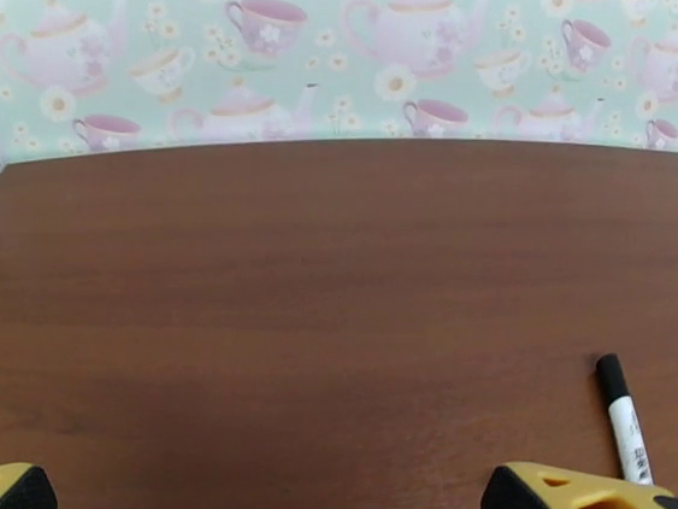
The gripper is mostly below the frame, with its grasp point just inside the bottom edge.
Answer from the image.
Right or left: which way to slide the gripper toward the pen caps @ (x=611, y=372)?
For the pen caps @ (x=611, y=372), it's right.

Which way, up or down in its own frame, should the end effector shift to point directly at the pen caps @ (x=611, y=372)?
The gripper should go down.

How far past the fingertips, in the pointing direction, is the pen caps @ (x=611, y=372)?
0.114 m.

